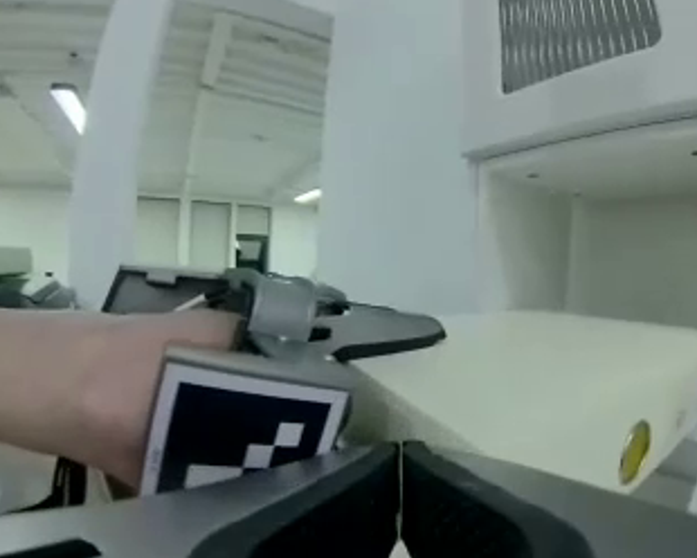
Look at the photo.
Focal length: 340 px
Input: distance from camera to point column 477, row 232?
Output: 0.4 m
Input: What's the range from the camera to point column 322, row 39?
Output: 1.5 m
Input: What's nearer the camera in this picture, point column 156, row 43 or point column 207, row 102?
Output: Point column 156, row 43
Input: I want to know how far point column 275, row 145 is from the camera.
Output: 3.4 m
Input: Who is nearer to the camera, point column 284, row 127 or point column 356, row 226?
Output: Point column 356, row 226
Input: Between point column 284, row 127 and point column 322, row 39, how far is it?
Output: 1.5 m
